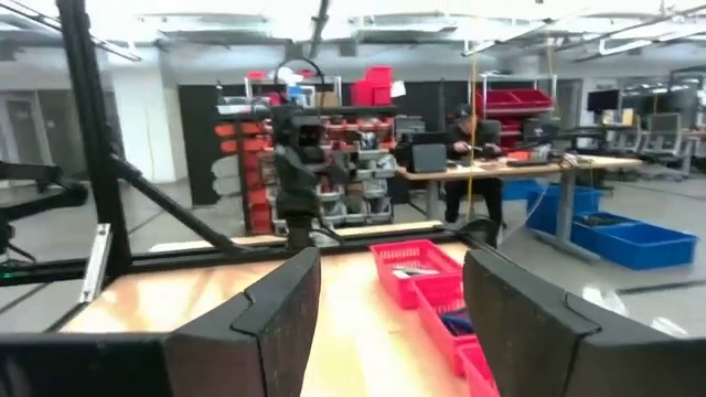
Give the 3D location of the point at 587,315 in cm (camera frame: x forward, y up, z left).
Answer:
(6.3, -2.1, -4.2)

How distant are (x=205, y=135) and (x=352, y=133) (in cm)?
219.1

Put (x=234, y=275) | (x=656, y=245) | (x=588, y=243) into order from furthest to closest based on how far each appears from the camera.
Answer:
1. (x=588, y=243)
2. (x=656, y=245)
3. (x=234, y=275)

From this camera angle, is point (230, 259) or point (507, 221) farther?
point (507, 221)

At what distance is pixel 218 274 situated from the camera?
0.684m

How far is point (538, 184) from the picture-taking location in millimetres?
3659

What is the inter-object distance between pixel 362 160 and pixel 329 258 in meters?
1.657

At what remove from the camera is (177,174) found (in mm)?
4990

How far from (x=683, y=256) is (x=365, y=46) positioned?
13.551 ft

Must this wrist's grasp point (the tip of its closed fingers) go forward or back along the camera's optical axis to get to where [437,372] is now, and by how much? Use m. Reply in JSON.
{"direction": "forward", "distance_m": 0.289}

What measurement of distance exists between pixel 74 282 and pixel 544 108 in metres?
5.194

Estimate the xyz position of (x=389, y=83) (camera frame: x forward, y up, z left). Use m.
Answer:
(2.279, 0.749, -0.222)

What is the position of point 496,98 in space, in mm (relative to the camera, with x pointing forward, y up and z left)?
(4670, 1337, -1865)

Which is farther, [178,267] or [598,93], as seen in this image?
[598,93]

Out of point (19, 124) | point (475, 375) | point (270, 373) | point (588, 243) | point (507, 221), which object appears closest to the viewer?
point (270, 373)

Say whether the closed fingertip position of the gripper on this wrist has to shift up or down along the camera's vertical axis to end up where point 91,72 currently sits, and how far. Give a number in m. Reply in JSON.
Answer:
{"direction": "up", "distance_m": 0.247}

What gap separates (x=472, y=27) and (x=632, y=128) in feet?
8.401

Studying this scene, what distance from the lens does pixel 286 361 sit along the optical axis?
72 mm

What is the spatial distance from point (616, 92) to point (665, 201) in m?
1.596

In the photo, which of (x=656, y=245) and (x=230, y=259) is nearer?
(x=230, y=259)

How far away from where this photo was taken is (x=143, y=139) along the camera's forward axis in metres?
4.883

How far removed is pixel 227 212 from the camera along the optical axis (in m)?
2.870

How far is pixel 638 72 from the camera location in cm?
494.6

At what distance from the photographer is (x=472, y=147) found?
2.495 m

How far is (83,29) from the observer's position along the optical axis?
2.024 feet

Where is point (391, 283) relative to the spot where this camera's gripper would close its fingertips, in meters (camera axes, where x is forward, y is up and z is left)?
(0.449, -0.113, -0.045)

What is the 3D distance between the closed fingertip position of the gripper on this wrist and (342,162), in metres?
0.513
